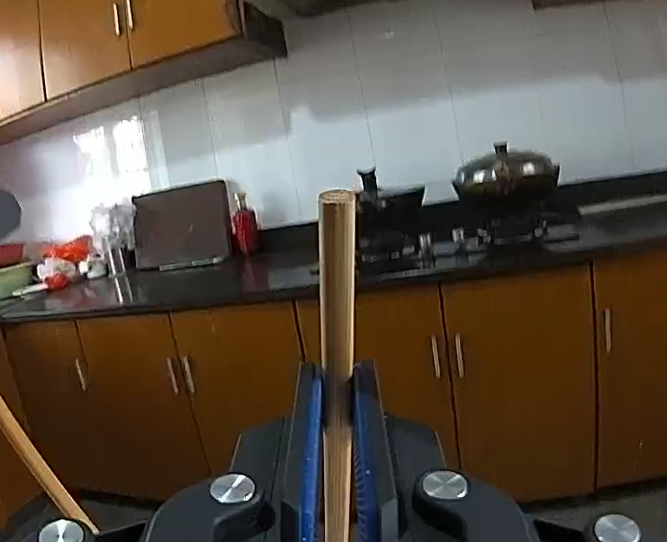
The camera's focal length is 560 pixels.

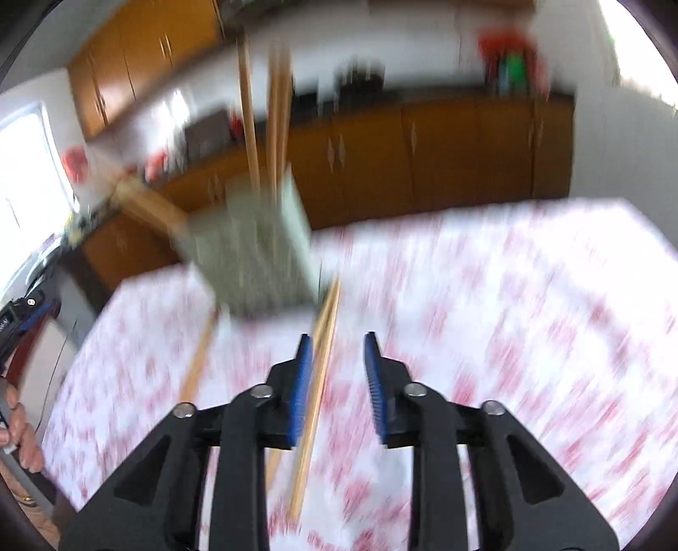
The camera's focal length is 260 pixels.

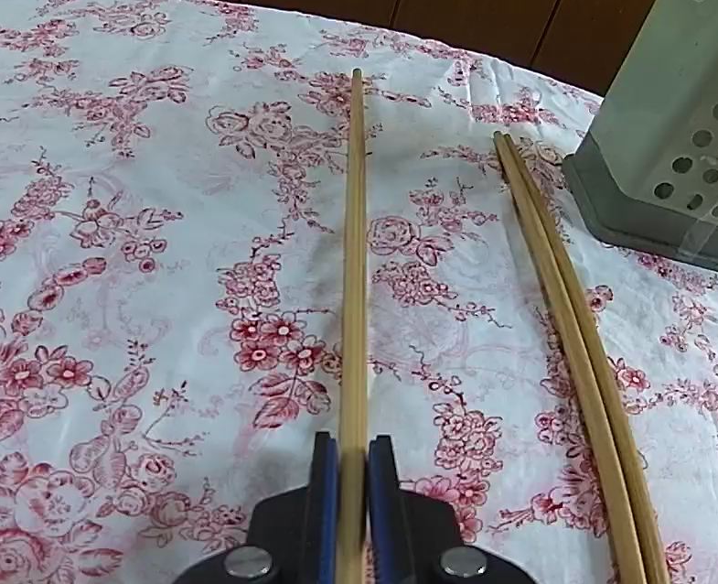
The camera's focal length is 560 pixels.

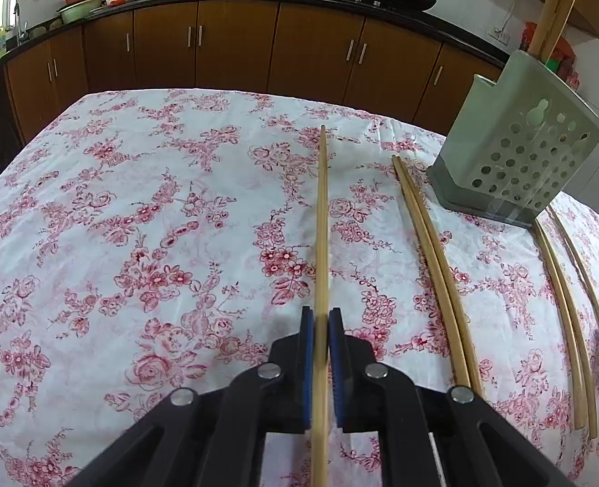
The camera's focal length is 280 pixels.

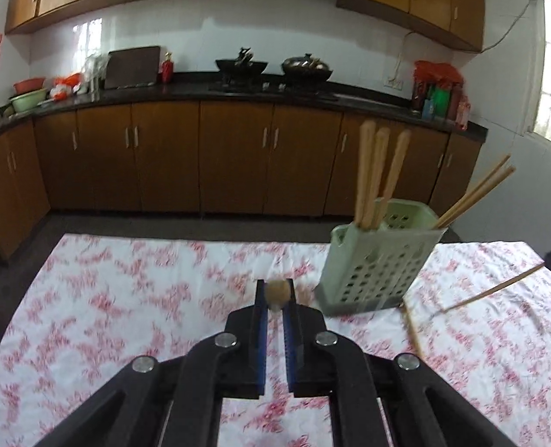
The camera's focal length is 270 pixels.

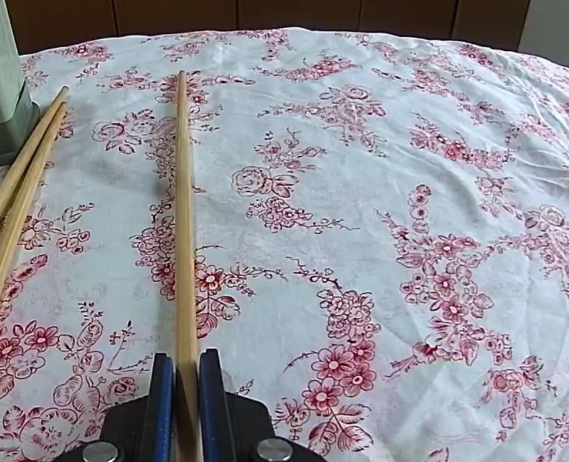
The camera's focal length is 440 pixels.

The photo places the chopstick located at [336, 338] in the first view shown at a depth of 0.11 metres.
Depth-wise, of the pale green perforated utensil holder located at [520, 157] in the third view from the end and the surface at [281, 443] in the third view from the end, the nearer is the surface at [281, 443] in the third view from the end.
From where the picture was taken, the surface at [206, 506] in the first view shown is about 0.07 metres away.
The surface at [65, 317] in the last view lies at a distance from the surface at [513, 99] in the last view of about 0.32 metres.
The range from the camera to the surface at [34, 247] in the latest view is 0.15 metres.
